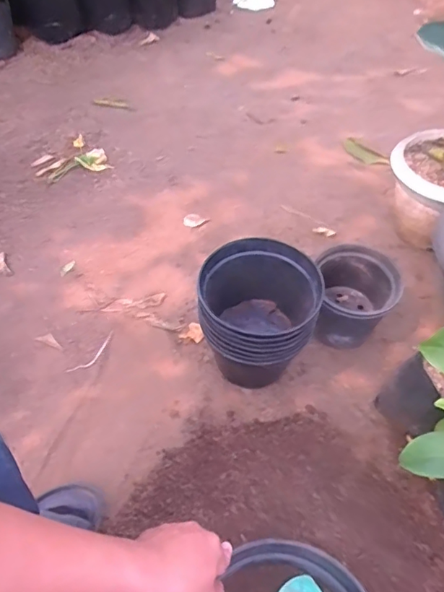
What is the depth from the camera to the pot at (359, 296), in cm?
82.9
